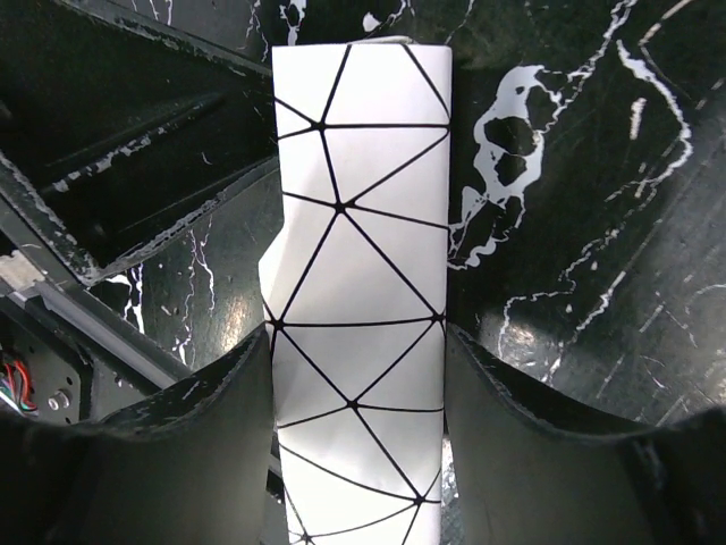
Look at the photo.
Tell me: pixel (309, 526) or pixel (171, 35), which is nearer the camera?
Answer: pixel (171, 35)
